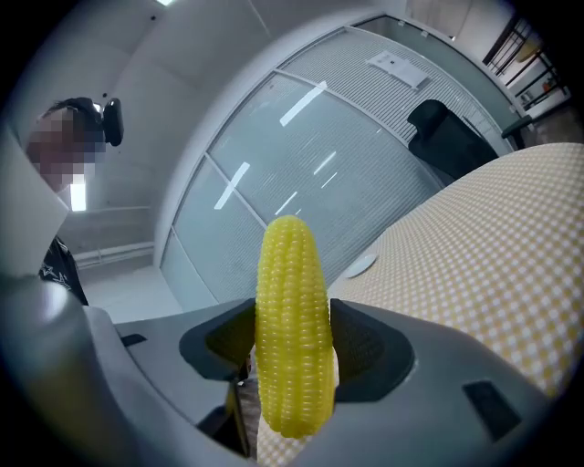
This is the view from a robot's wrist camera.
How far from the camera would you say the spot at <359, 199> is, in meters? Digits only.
0.798
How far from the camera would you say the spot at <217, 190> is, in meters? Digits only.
1.154
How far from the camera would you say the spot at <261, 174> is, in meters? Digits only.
0.995
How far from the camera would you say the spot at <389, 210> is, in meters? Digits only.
0.744
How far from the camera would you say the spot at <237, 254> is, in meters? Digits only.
1.139
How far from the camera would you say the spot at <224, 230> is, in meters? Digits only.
1.166
